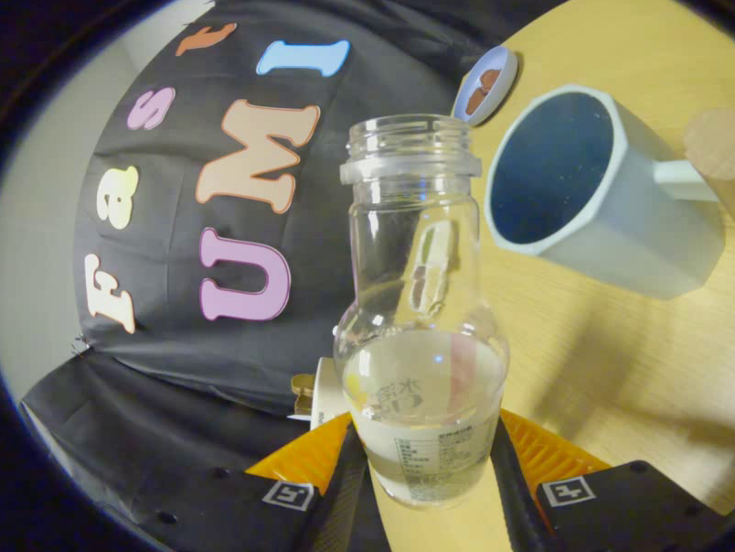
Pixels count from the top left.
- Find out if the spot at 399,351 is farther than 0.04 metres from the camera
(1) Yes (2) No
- 1
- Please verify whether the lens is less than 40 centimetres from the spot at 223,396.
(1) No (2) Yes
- 1
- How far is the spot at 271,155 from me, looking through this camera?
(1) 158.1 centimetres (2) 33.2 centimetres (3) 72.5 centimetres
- 3
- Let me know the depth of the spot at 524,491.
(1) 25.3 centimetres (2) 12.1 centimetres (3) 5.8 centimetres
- 3
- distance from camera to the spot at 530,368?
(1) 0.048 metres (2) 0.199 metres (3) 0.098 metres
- 2
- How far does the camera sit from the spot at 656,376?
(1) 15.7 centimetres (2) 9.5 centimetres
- 2
